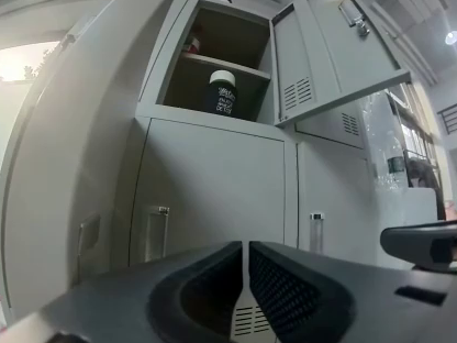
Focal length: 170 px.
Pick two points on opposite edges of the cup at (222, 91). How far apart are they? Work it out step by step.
Physical size ≈ 6.9 cm
Endpoints: (206, 88), (235, 95)
Size in the image = √((235 − 206)² + (95 − 88)²) = 30 px
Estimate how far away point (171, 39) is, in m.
0.324
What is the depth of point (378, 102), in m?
0.650
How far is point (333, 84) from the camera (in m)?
0.257
